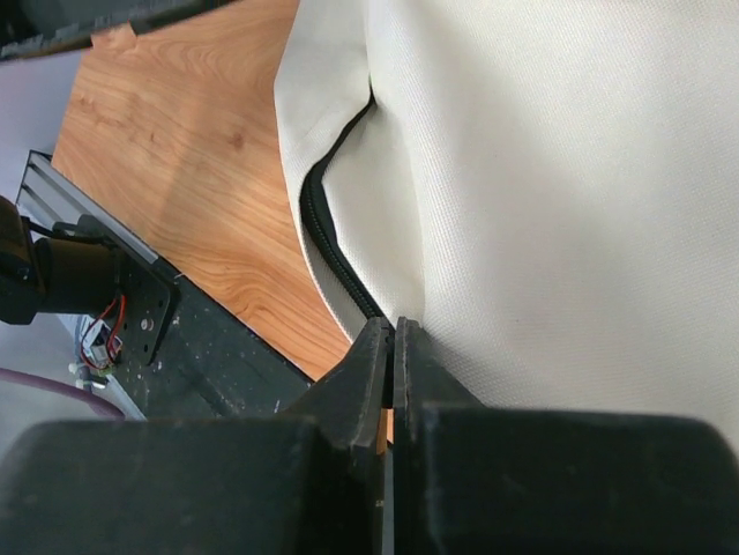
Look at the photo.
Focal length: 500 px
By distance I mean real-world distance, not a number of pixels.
The point at (135,227) and the point at (493,209) sit about 0.397 m from each other.
In this image, the depth of the point at (135,227) is roughly 0.464 m.
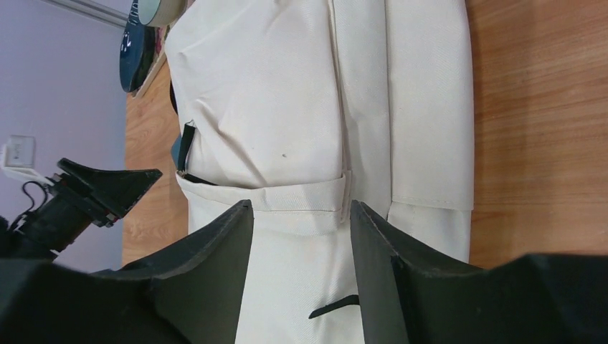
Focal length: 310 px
The point at (320,166) and the point at (187,258) sit about 0.130 m from each other.
In this image, the depth of the point at (237,82) is roughly 0.254 m.
